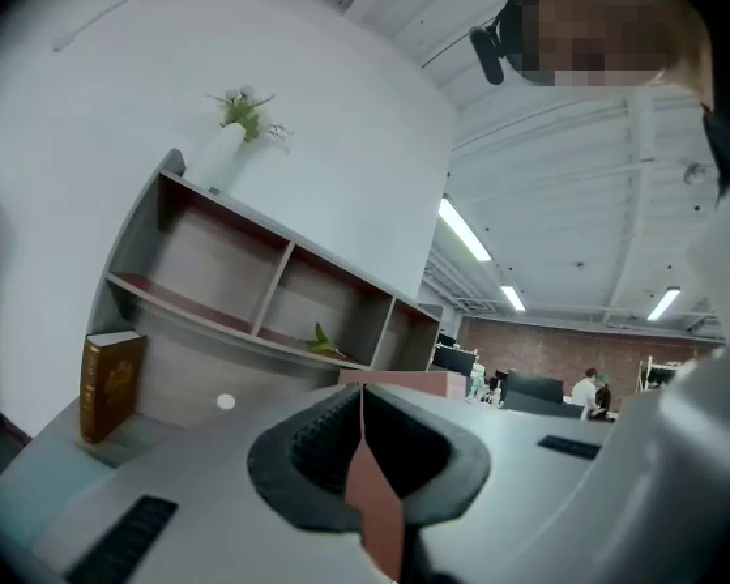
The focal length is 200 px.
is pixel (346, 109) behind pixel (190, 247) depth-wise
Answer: Yes
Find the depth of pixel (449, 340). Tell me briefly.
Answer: Estimated at 449.2 centimeters.
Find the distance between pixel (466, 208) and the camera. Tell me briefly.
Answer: 215.1 centimeters from the camera.
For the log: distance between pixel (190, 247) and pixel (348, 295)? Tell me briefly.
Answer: 45.1 centimeters
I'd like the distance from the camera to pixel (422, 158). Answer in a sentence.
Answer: It's roughly 81.9 centimeters from the lens.
